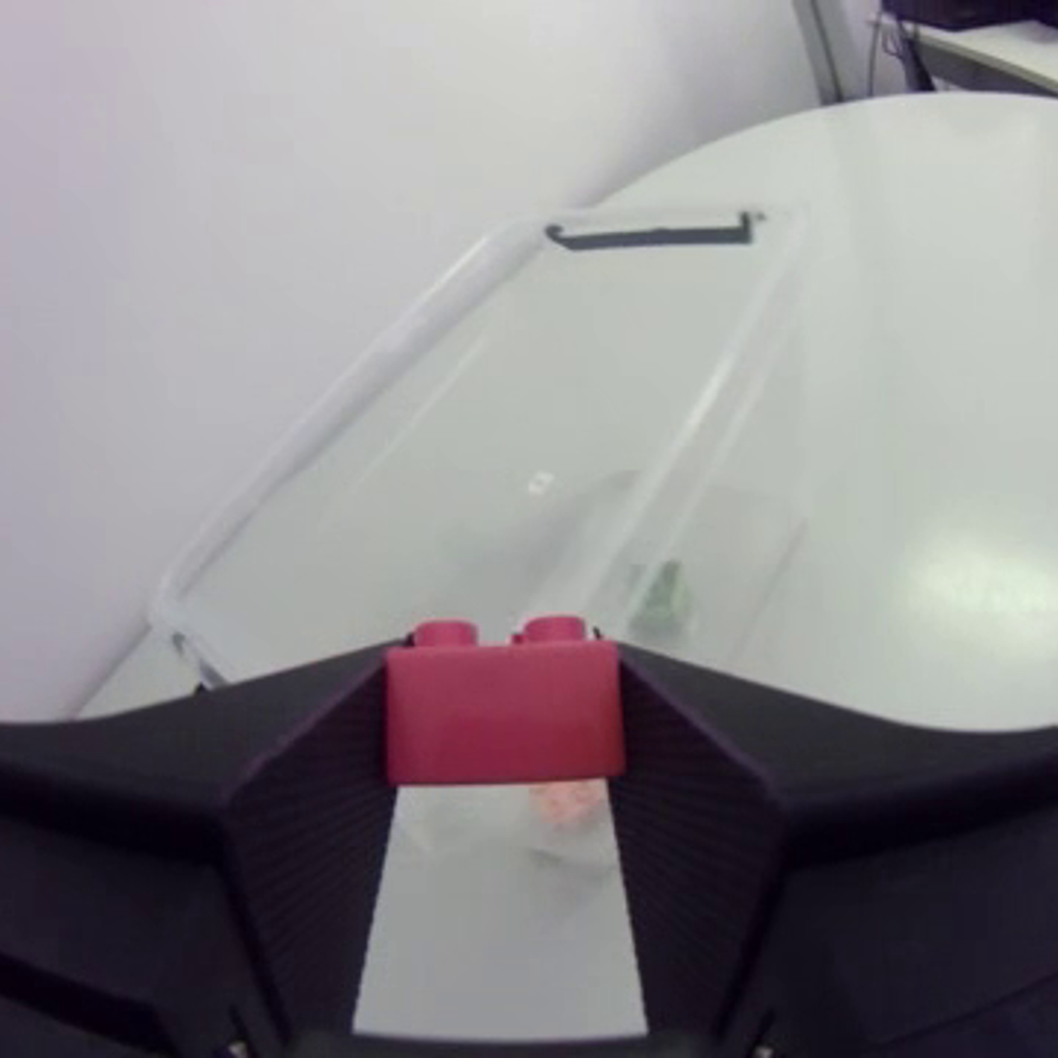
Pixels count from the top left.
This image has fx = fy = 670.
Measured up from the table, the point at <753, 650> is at 0.0 inches.
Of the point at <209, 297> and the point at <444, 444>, the point at <444, 444> is lower.
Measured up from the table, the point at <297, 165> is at 9.5 inches.
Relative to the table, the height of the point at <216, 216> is 9.7 inches.
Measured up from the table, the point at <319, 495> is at 6.0 inches.
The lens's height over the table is 11.9 inches.
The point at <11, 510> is 7.1 inches above the table.
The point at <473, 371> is 5.3 inches above the table.
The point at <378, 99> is 9.9 inches above the table.
